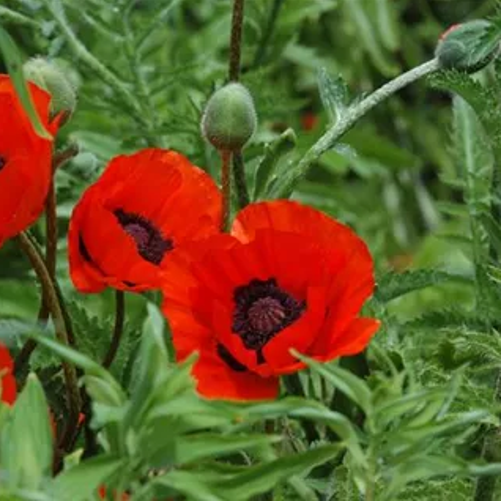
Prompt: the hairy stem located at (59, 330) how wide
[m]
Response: About 0.005 m.

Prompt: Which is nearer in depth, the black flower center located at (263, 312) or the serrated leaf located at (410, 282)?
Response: The nearer one is the black flower center.

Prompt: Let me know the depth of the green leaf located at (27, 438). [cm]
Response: Close to 105.7 cm.

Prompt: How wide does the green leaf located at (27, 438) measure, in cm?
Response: I'd say 2.2 cm.

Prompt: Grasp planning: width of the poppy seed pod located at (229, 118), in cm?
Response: Close to 2.5 cm.

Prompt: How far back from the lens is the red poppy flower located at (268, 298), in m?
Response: Approximately 1.188 m.

